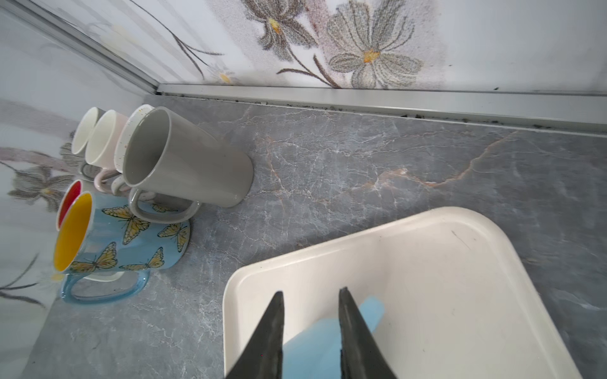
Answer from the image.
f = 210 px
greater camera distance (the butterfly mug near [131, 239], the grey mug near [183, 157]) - The butterfly mug.
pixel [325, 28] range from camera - 8.2 inches.
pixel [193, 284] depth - 11.5 inches.
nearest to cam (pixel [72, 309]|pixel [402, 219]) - Pixel [402, 219].
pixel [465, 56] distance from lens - 6.9 inches.
